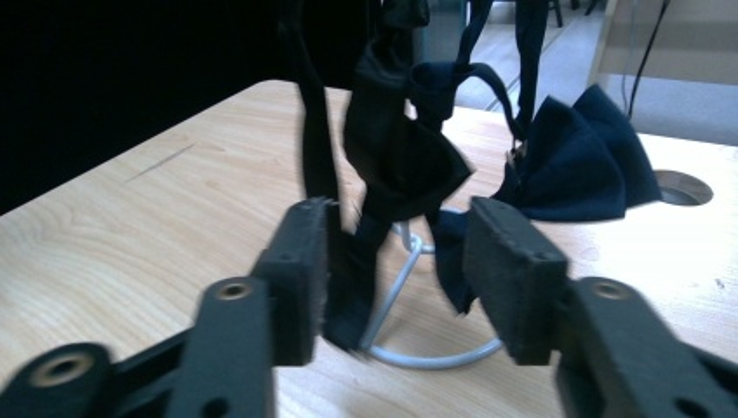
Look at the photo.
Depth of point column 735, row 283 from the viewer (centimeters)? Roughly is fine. Roughly 23 centimeters
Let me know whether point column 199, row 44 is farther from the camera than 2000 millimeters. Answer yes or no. No
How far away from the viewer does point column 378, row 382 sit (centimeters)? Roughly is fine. Roughly 21 centimeters
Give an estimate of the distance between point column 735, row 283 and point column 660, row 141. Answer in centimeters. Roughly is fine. Roughly 17 centimeters
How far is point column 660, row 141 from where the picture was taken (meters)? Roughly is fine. Roughly 0.35 meters
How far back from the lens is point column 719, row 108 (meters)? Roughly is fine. Roughly 1.57 meters
